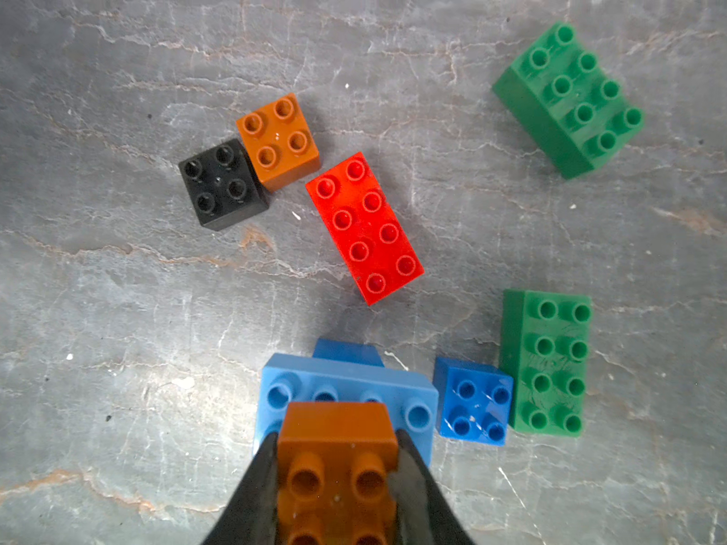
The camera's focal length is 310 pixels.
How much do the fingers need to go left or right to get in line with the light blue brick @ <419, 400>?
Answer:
right: 2.9 centimetres
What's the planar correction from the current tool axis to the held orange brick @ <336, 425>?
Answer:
left: 0.0 centimetres, up: 1.4 centimetres
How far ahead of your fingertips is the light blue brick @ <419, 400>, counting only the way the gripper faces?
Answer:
1.5 centimetres
